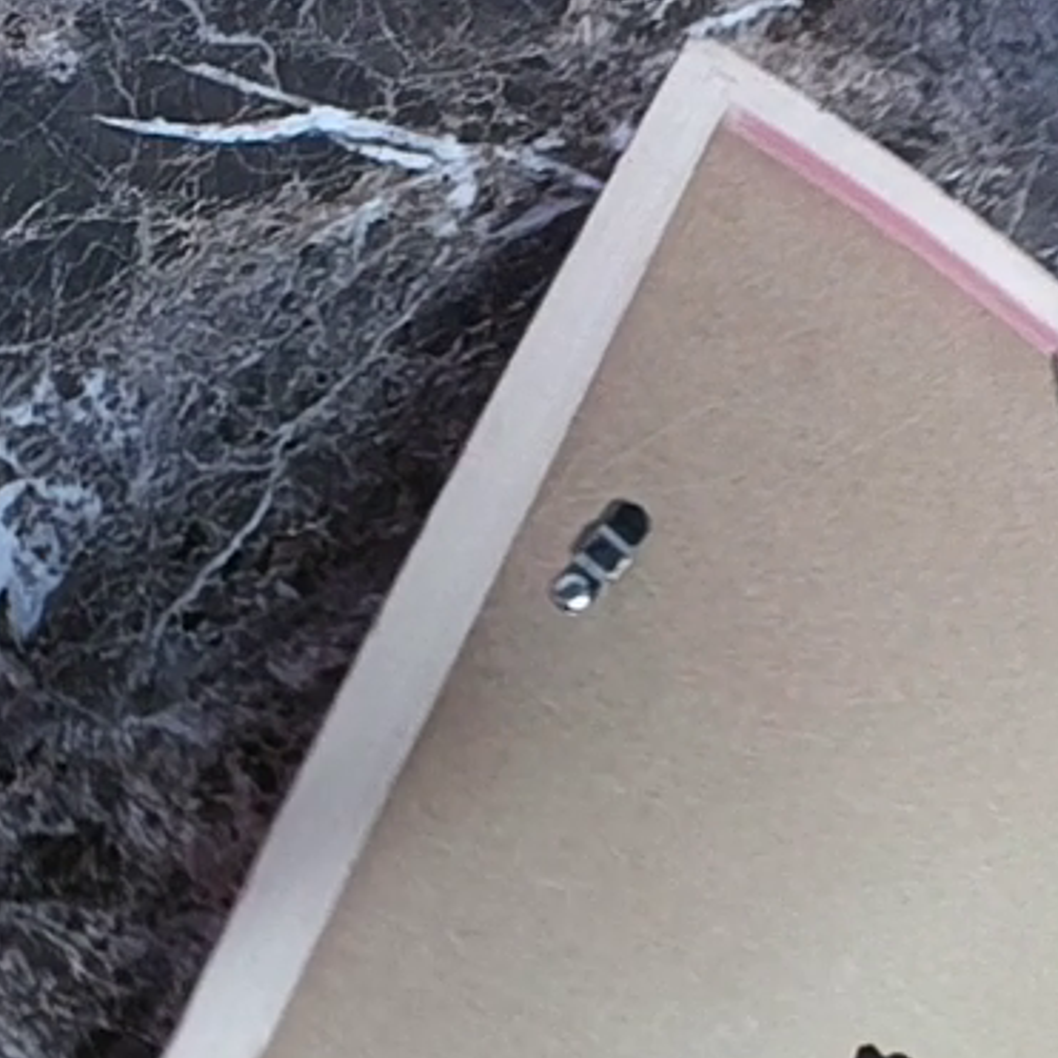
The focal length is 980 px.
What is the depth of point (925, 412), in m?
0.19
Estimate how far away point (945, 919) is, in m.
0.18
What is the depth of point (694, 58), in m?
0.18
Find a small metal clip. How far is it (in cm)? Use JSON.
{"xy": [605, 548], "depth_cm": 17.6}
